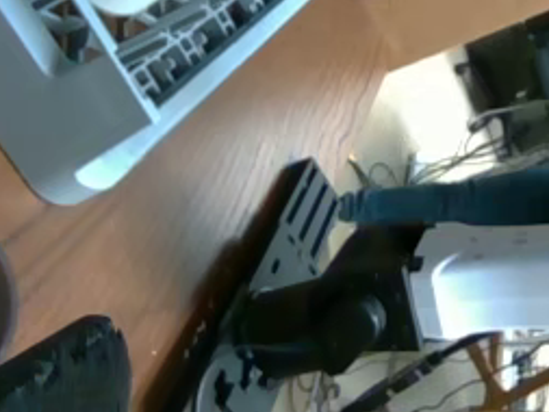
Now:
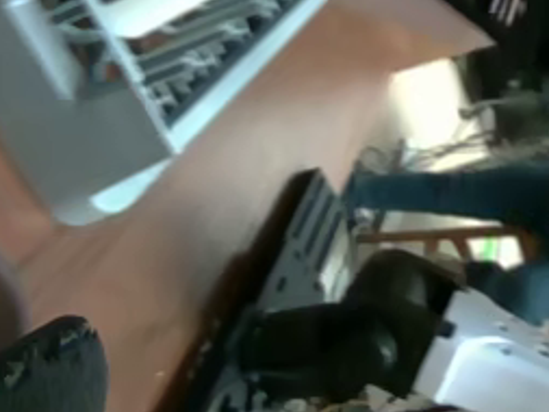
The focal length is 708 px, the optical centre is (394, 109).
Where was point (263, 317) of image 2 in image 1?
[256, 296]
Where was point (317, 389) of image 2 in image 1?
[313, 361]
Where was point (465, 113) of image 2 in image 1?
[473, 126]
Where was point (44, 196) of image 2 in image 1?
[29, 173]
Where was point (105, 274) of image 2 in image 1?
[95, 253]
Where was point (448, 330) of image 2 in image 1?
moved
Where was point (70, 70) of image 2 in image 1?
[48, 47]
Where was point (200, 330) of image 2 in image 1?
[195, 312]
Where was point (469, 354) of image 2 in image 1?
moved
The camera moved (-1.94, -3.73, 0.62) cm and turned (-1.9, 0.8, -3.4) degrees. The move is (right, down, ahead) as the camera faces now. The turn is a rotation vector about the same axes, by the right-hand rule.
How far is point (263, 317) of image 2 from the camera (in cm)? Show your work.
Match in image 1: (256, 296)
Lens distortion: small
Without the rotation = (256, 296) rotated by (1.9, -0.8, 3.4) degrees = (237, 263)
Shift in y = 263 - 317 = -54 px
Pixels from centre = 263 - 109 = 154 px
Depth = (focal length * move down - pixels from centre * move ahead) / shift = (708 * (-3.73) - 154 * 0.62) / (-54) = (-2640.84 - 95.48) / (-54) = -2736.32 / (-54) = 50.7 cm
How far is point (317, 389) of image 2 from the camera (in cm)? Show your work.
Match in image 1: (313, 361)
Lens distortion: small
Without the rotation = (313, 361) rotated by (1.9, -0.8, 3.4) degrees = (290, 330)
Shift in y = 330 - 389 = -59 px
Pixels from centre = 330 - 109 = 221 px
Depth = (focal length * move down - pixels from centre * move ahead) / shift = (708 * (-3.73) - 221 * 0.62) / (-59) = (-2640.84 - 137.02) / (-59) = -2777.86 / (-59) = 47.1 cm
